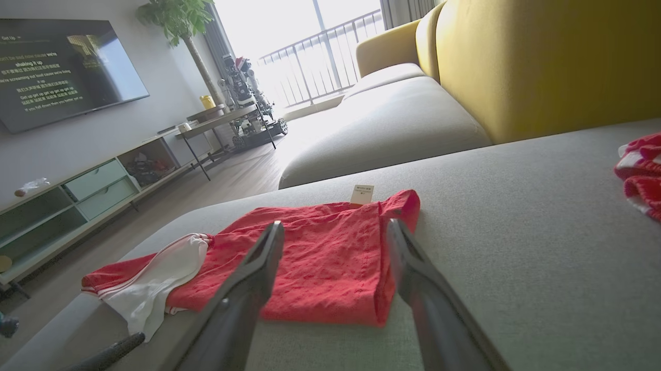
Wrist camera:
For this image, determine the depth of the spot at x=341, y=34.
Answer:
Looks like 3.660 meters.
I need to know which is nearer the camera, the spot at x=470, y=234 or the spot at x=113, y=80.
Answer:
The spot at x=470, y=234 is closer.
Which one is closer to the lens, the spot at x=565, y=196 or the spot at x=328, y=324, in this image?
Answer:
Looks like the spot at x=328, y=324.
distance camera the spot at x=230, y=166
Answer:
Around 2.652 meters.
